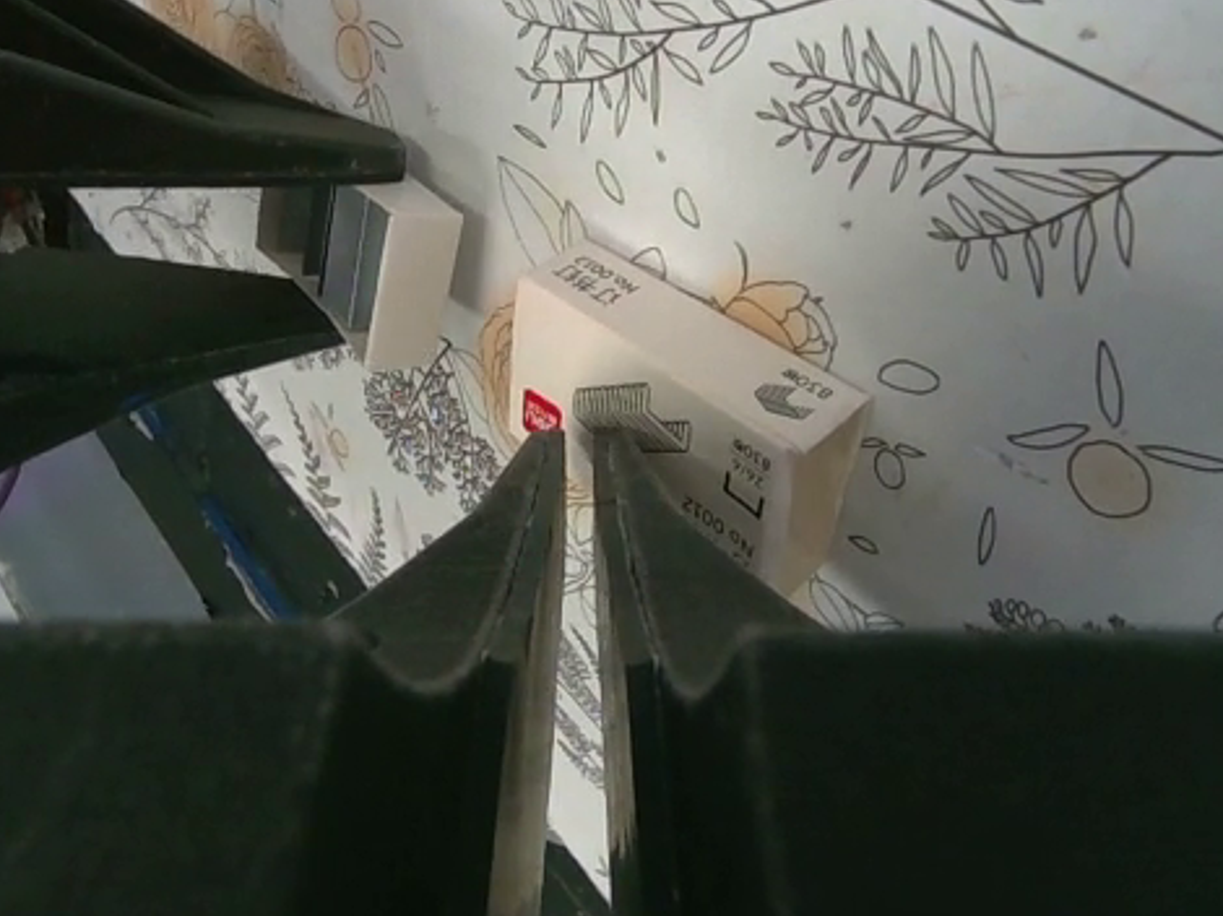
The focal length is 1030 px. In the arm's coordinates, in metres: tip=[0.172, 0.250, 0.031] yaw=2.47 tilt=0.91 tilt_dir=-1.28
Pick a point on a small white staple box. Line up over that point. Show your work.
Small white staple box: pixel (748, 430)
Spot straight below the gripper: (596, 441)
Gap right in the image ≈ 0.026 m
Gap up in the image ≈ 0.013 m
Image right, in the arm's axes = (cos(yaw), sin(yaw)) = (cos(2.47), sin(2.47)) = (-0.783, 0.622)
Image up, in the arm's axes = (-sin(yaw), cos(yaw)) = (-0.622, -0.783)
Move = gap right * image right + gap up * image up = 0.026 * (-0.783, 0.622) + 0.013 * (-0.622, -0.783) = (-0.028, 0.006) m
Goal = tip + move = (0.172, 0.250) + (-0.028, 0.006) = (0.144, 0.256) m
Distance to move = sqrt((-0.028)^2 + 0.006^2) = 0.029 m
Lined up already (within 0.02 m)? 0.029 >= 0.02, so no
